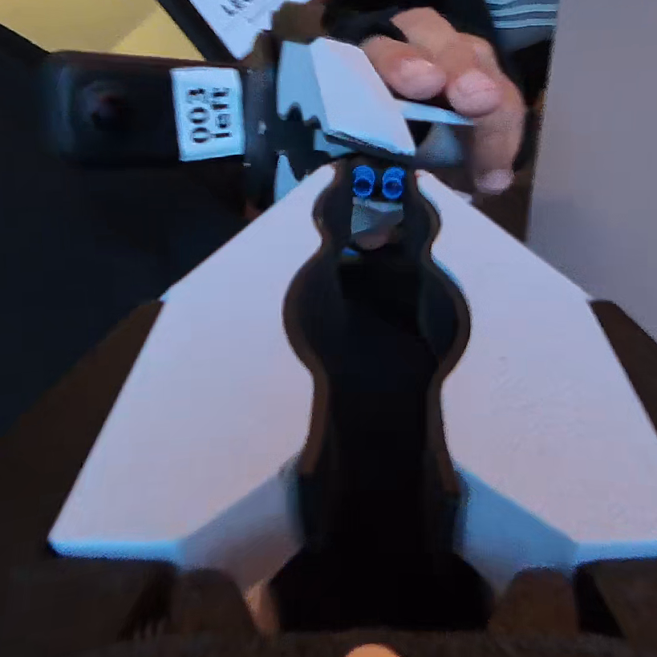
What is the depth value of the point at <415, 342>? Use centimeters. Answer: approx. 34.4 cm
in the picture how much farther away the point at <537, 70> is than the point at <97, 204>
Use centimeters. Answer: approx. 67.9 cm
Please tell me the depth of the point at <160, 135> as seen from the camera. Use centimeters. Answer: approx. 26.7 cm
